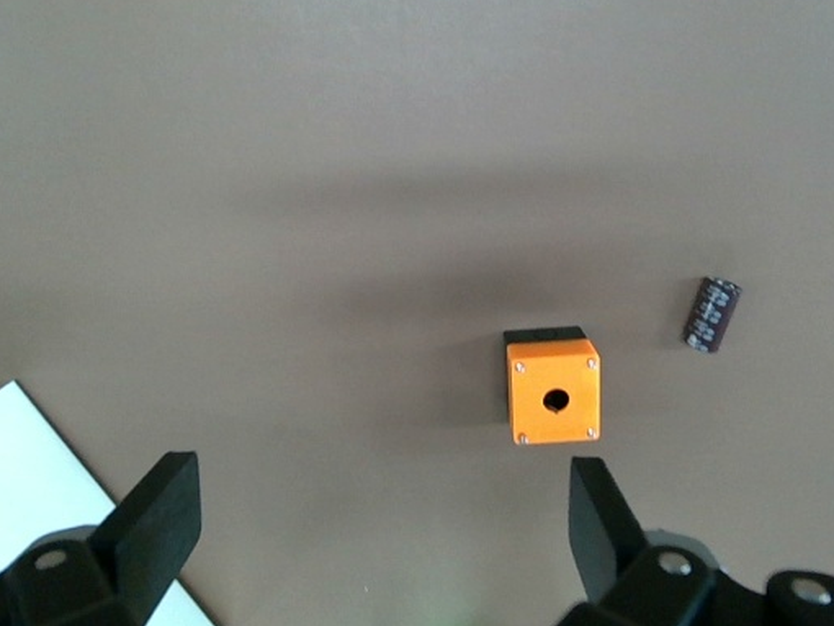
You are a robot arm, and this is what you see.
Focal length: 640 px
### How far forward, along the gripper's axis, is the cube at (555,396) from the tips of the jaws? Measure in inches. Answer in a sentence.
To be level with the cube at (555,396), the gripper must still advance 14.2 inches.

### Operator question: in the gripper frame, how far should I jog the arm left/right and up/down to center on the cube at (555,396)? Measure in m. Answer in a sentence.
In the gripper's own frame, pointing the fingers straight at the cube at (555,396) calls for a shift of 0.118 meters right and 0.113 meters down.

